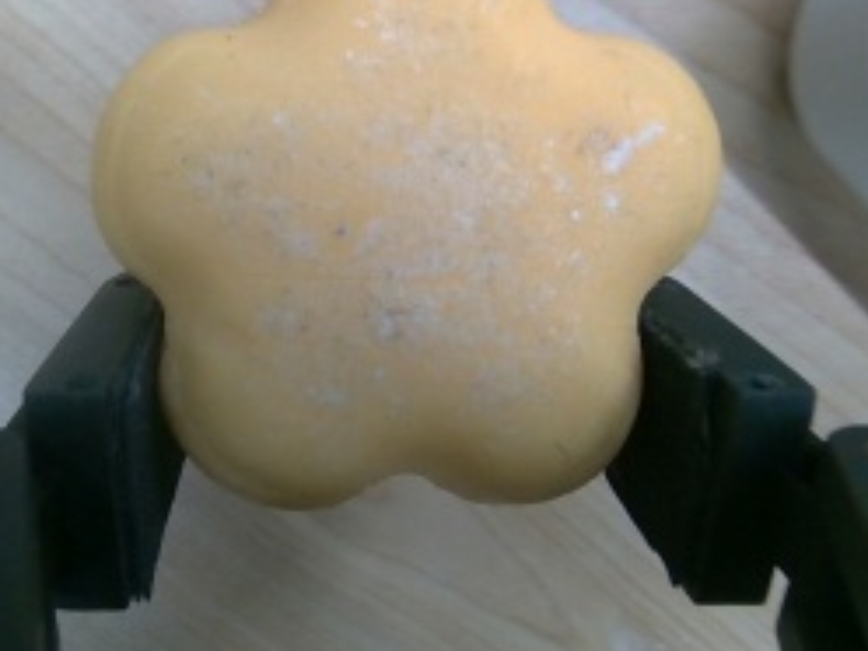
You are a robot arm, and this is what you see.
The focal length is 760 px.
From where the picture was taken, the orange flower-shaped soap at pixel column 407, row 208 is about 7.1 cm away.
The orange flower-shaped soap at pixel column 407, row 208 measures 6.0 cm across.
